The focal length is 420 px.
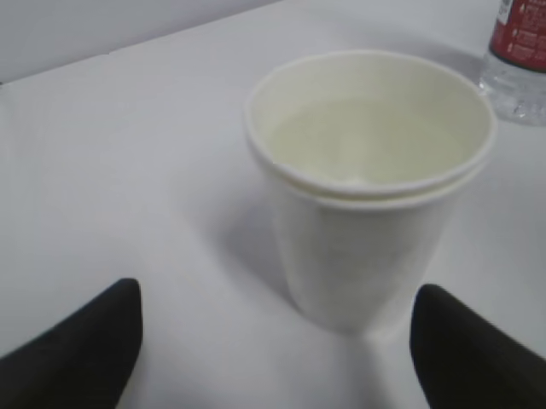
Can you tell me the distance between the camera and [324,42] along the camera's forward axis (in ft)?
1.07

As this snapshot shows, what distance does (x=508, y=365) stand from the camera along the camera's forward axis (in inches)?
3.11

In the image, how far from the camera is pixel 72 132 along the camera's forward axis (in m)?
0.24

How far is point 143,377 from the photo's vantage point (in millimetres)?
131

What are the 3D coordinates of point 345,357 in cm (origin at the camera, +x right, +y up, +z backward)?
(2.3, -5.3, -13.5)

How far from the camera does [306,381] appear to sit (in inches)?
5.09

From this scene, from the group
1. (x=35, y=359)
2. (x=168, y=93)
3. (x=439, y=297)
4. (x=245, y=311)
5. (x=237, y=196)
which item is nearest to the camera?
(x=35, y=359)

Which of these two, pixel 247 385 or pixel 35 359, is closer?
pixel 35 359

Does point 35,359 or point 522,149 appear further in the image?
point 522,149

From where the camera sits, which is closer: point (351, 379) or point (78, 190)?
point (351, 379)

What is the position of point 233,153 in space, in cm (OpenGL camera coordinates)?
(-2.1, 1.9, -22.1)

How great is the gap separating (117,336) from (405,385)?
8.5 centimetres

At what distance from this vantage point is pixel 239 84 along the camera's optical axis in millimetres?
276

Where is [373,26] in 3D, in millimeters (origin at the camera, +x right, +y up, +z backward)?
(82, 134, -346)

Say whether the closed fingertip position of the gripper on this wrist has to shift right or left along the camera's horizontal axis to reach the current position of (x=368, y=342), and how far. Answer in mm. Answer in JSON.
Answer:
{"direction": "right", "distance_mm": 29}

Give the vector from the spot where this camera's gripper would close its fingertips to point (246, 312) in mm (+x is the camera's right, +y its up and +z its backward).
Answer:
(-11, -11, -28)

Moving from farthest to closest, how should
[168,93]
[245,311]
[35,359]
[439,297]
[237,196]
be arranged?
[168,93] > [237,196] > [245,311] > [439,297] > [35,359]

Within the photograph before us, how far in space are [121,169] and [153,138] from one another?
3.0 centimetres

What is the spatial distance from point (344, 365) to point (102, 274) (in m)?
0.10

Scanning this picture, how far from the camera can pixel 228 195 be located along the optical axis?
19.6 cm

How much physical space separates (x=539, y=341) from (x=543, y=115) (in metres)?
0.14

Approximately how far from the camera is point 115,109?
10.10 inches

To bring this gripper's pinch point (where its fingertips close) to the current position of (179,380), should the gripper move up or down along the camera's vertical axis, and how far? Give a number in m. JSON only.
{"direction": "down", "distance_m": 0.027}

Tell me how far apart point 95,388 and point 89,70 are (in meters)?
0.26

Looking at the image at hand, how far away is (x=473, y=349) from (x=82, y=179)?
0.601ft

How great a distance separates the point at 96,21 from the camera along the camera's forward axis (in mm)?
365

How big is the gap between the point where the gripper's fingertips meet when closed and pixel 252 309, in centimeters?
3.1
